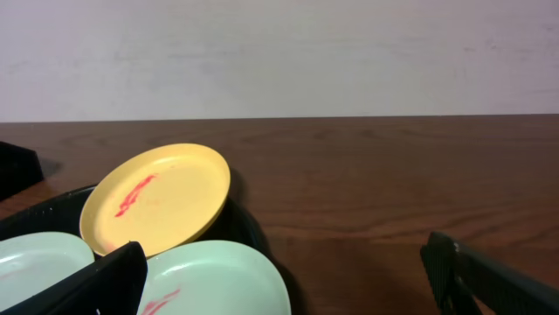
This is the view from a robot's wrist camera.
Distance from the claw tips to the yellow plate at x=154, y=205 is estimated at 30 centimeters.
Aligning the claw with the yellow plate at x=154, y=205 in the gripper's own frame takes 15 centimeters left and 13 centimeters down.
